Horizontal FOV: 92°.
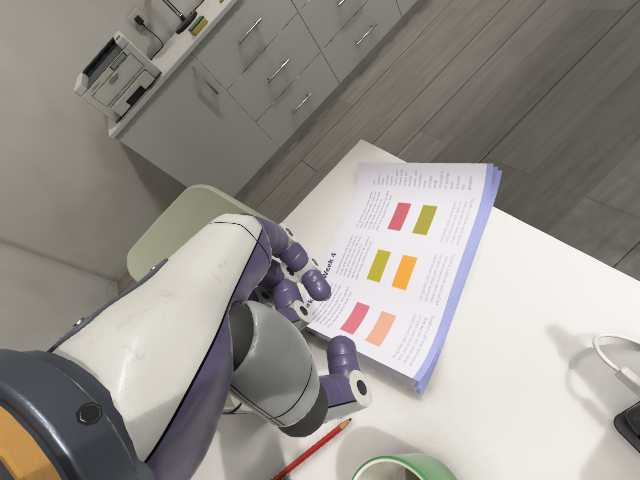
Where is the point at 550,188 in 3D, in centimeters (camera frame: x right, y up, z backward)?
(81.1, 18.1, -108.2)

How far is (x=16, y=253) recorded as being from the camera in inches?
79.79

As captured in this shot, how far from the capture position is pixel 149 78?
4.874 feet

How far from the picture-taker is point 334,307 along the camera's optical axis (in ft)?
1.466

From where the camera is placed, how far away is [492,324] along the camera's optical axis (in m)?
0.336

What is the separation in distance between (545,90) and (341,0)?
1.186m

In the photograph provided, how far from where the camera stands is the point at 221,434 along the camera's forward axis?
45.5cm

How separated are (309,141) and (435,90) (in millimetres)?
793

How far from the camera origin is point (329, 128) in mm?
1953

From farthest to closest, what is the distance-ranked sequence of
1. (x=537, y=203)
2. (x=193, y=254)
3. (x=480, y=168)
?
(x=537, y=203)
(x=480, y=168)
(x=193, y=254)

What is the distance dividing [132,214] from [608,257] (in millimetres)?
2686

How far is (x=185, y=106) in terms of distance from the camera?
162.6cm

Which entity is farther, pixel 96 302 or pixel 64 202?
pixel 96 302

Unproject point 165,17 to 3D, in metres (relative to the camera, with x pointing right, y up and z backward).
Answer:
(-0.916, 1.319, -1.823)

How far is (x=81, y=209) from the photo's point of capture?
7.012 feet

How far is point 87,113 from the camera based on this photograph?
1.879 meters

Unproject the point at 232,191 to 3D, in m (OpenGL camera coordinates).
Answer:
(-0.575, 0.319, -2.020)

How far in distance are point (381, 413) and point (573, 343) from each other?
208 mm

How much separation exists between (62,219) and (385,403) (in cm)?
256.7

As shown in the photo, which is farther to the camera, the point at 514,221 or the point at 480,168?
the point at 480,168

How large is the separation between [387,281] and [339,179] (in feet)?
0.769

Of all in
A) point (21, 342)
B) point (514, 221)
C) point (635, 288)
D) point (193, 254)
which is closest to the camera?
point (193, 254)

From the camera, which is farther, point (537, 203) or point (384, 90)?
point (384, 90)
